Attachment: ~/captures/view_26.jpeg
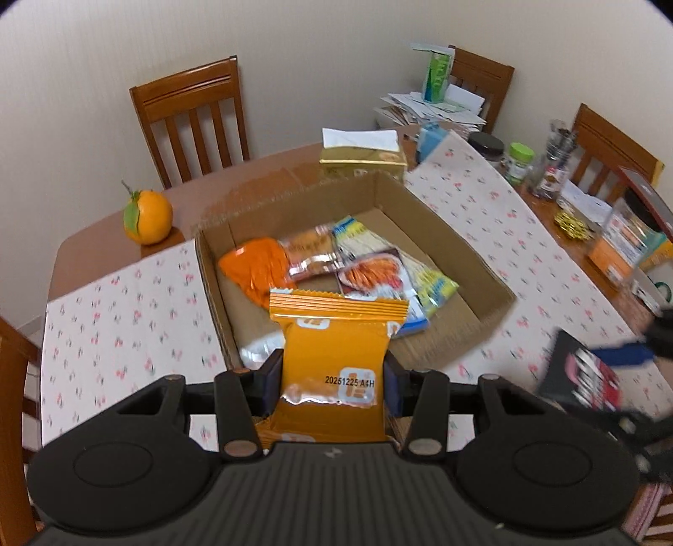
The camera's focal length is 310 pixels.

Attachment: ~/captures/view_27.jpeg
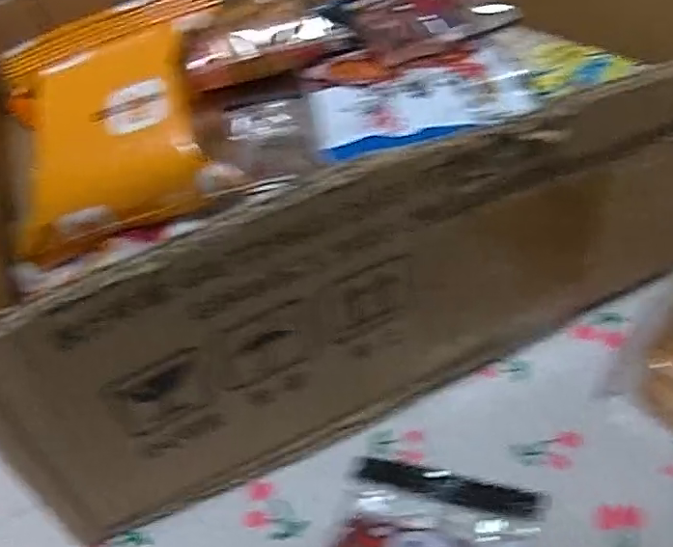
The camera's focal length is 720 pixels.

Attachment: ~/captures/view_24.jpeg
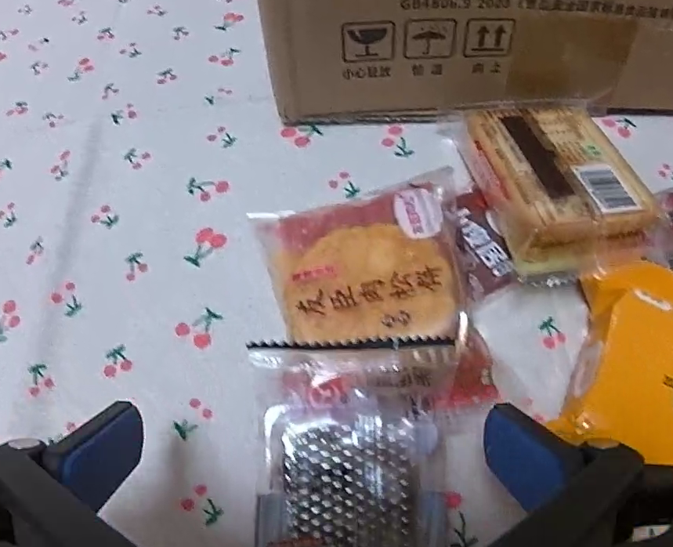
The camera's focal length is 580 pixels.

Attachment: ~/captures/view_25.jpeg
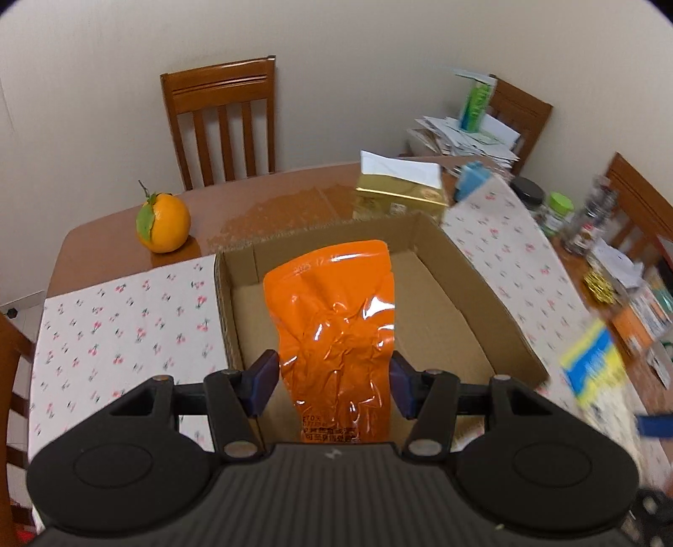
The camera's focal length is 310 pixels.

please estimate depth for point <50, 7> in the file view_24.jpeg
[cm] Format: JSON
{"value_cm": 32.4}
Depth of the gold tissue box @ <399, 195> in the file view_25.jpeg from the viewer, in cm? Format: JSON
{"value_cm": 41.7}
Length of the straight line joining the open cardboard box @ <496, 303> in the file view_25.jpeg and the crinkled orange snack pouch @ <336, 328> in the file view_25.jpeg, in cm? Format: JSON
{"value_cm": 21.1}
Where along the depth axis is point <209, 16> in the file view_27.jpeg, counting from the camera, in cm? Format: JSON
{"value_cm": 22.1}
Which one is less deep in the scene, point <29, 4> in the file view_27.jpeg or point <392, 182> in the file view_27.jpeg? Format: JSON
{"value": "point <392, 182> in the file view_27.jpeg"}
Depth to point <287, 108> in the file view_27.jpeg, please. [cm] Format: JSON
{"value_cm": 24.9}
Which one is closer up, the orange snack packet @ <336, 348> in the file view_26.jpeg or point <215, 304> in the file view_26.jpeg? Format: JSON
{"value": "orange snack packet @ <336, 348> in the file view_26.jpeg"}
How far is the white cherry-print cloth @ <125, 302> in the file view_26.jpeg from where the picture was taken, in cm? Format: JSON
{"value_cm": 35.1}
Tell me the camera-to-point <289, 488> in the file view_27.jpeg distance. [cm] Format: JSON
{"value_cm": 17.7}
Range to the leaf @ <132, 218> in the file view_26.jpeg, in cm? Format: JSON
{"value_cm": 37.2}
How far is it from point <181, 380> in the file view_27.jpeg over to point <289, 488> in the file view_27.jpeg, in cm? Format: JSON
{"value_cm": 4.9}
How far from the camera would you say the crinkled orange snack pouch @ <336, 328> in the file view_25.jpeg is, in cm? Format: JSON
{"value_cm": 14.3}
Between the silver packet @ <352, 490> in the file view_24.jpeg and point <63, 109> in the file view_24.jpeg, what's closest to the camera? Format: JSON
{"value": "silver packet @ <352, 490> in the file view_24.jpeg"}
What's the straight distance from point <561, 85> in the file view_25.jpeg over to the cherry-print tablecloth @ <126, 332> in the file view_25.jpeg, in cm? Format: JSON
{"value_cm": 151.6}
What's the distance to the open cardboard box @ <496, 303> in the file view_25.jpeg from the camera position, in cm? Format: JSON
{"value_cm": 28.0}
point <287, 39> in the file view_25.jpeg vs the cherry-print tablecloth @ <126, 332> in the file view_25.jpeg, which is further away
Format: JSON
{"value": "point <287, 39> in the file view_25.jpeg"}
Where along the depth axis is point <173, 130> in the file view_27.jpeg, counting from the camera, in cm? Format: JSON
{"value_cm": 19.8}
